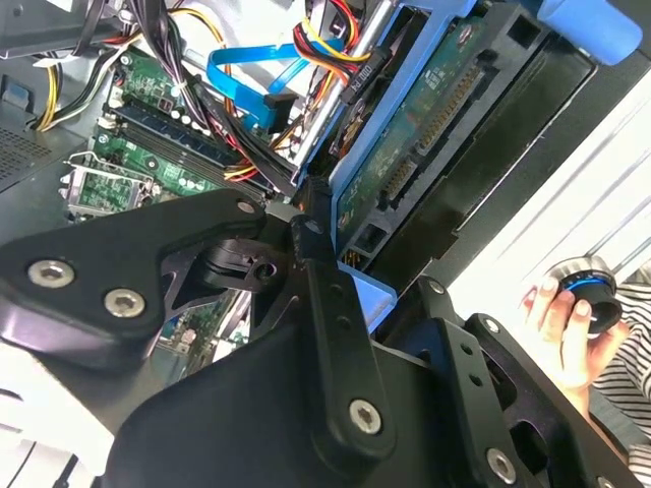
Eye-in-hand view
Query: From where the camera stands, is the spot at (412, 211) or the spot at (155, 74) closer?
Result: spot at (412, 211)
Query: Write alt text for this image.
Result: A black robot gripper working inside an open desktop computer, with a person's hand nearby.
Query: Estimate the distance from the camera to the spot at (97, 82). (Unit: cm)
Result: 31.7
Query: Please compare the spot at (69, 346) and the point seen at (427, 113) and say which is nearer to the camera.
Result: spot at (69, 346)
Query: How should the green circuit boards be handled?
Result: Gently, by the edges, avoiding static.
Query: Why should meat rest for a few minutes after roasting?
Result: Resting lets the juices settle back into the meat so that fewer run out when it is cut.
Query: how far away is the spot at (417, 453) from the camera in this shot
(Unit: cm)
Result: 6.9
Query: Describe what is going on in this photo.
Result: A black robot gripper is reaching into an open computer case with green circuit boards, bundles of wires and blue plastic parts. At the right, a person's hand is next to a round black object with a blue ring, and a striped sleeve is visible.
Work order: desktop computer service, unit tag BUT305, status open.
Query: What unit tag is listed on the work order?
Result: The unit tag listed is BUT305.
